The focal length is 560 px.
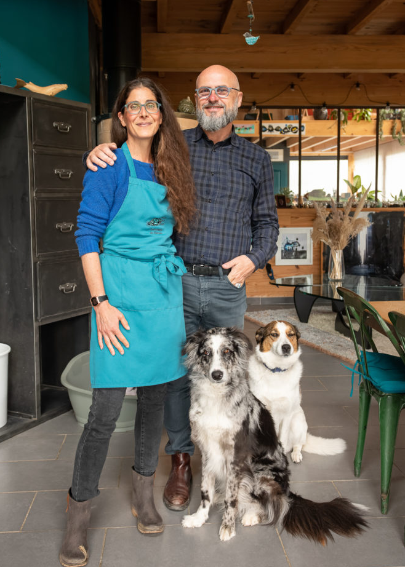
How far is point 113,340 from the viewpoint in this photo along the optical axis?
6.40 ft

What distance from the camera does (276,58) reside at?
6.66m

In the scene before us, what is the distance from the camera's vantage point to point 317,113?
8580mm

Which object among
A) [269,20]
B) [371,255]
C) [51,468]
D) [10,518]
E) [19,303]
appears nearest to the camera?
[10,518]

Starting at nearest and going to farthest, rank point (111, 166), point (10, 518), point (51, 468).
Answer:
point (111, 166), point (10, 518), point (51, 468)

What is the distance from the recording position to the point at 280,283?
5.97 metres

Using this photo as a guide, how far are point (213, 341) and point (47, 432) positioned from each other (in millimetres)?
1608

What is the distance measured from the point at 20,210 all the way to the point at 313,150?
636 centimetres

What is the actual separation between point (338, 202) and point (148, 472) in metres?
6.54

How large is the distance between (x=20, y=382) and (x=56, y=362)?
64cm

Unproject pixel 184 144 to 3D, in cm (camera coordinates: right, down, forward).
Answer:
(-7, -52, 209)

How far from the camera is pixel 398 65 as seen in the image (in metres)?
6.80

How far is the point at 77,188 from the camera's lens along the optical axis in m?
3.46

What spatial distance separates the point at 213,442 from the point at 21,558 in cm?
81

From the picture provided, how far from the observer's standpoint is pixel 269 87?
27.6 feet

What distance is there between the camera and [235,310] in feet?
7.94

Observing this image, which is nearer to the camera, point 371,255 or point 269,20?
point 269,20

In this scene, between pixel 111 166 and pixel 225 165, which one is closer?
pixel 111 166

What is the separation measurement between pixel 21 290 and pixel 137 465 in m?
1.48

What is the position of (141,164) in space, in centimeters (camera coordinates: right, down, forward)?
(-22, -43, 199)

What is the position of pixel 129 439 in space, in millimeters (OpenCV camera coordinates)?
(-407, 871, 3104)

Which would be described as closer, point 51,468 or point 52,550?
point 52,550

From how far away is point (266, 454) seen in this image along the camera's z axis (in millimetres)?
2298
